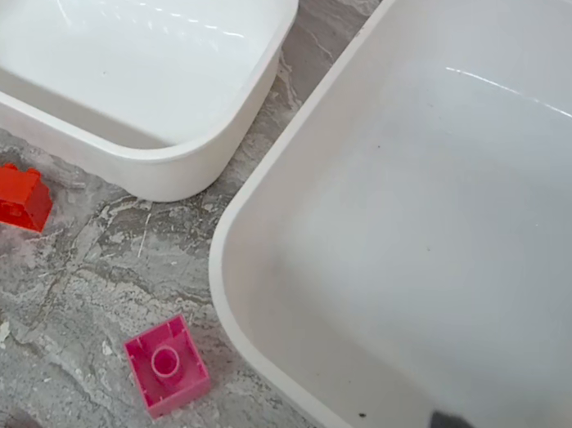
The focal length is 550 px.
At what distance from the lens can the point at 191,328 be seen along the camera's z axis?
29.1 centimetres

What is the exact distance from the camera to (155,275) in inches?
11.89

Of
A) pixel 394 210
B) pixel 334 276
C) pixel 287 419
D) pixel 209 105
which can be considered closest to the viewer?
pixel 287 419

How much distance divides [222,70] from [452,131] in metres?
0.14

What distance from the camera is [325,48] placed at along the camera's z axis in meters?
0.39

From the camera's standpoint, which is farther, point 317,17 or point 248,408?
point 317,17

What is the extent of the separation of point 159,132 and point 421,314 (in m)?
0.17

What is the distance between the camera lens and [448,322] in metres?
0.30

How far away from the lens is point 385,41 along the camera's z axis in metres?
0.33

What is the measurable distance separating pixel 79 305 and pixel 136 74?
6.13 inches

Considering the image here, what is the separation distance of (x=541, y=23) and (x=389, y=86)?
81mm

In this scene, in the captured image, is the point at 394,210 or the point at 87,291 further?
the point at 394,210

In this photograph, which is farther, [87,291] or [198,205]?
[198,205]

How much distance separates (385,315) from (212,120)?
14.5 cm

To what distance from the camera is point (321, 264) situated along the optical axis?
1.019 ft

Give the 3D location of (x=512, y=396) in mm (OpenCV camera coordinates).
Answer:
(94, 73, 290)

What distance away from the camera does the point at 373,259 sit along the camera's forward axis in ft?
1.03

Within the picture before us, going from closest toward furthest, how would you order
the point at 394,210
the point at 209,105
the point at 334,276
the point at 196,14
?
the point at 334,276
the point at 394,210
the point at 209,105
the point at 196,14

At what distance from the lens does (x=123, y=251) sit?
30.7cm

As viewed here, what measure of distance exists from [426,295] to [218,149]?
12.4 cm

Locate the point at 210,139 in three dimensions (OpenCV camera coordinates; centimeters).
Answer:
(-3.8, -3.4, 26.5)

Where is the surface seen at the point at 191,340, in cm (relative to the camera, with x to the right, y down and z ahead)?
(-4.7, 5.5, 26.6)

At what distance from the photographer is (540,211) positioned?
1.094 ft
